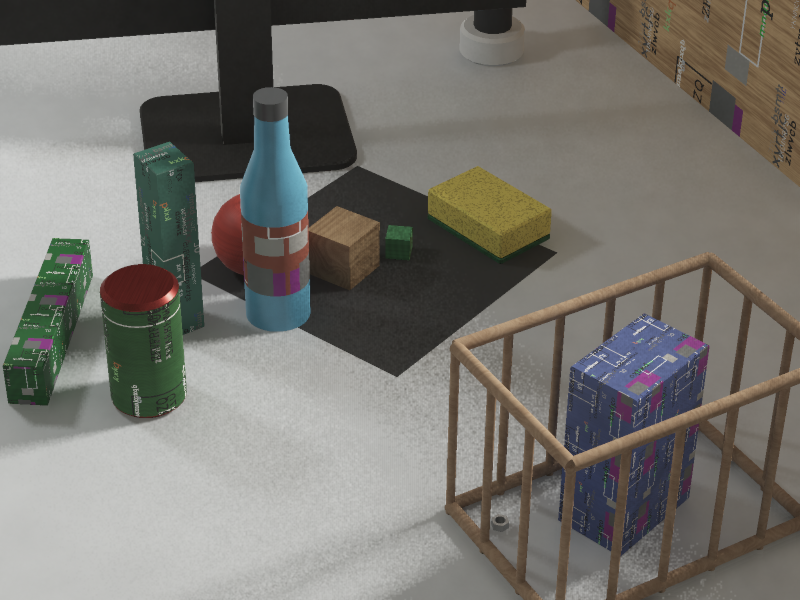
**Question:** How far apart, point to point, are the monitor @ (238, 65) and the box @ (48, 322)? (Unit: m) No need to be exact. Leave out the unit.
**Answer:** 0.4

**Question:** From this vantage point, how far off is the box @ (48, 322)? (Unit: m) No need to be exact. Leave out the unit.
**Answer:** 1.6

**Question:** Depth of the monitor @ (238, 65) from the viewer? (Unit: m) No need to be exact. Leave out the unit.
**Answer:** 1.9

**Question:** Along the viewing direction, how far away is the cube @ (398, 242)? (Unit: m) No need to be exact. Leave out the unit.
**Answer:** 1.8

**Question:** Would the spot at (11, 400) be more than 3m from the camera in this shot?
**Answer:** no

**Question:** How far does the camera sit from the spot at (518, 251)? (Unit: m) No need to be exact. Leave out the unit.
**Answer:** 1.8

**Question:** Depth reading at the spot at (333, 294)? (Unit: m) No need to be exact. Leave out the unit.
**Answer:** 1.8

